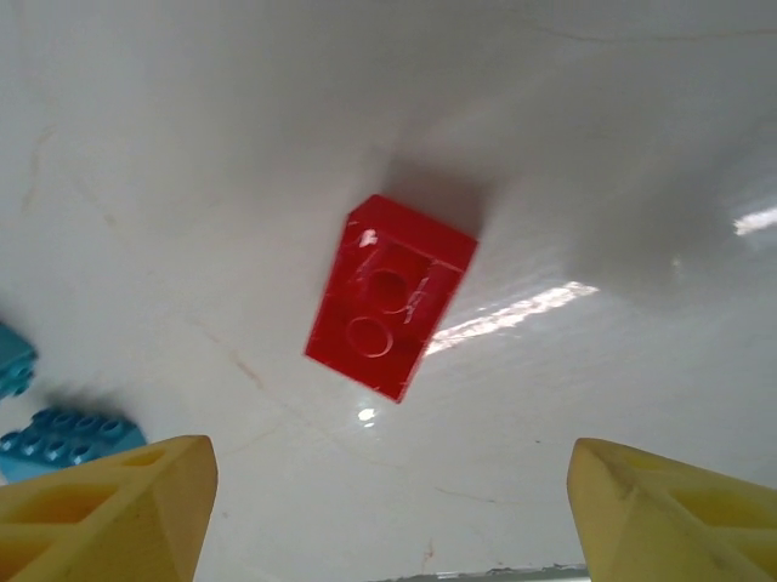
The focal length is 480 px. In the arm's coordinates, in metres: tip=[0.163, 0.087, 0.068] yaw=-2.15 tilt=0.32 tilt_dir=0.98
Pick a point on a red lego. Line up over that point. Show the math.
Red lego: at (390, 297)
Going straight down, the gripper lands at: (453, 321)
Error right in the image ~ -0.013 m
Error up in the image ~ 0.016 m
Image right, in the arm's axes = (cos(yaw), sin(yaw)) = (cos(-2.15), sin(-2.15)) = (-0.547, -0.837)
Image up, in the arm's axes = (-sin(yaw), cos(yaw)) = (0.837, -0.547)
Move = error right * image right + error up * image up = -0.013 * (-0.547, -0.837) + 0.016 * (0.837, -0.547) = (0.021, 0.002) m
New position = tip + move = (0.163, 0.087) + (0.021, 0.002) = (0.184, 0.089) m
Distance to move = sqrt(0.021**2 + 0.002**2) = 0.021 m
Already lined up (within 0.02 m)? 0.021 >= 0.02, so no
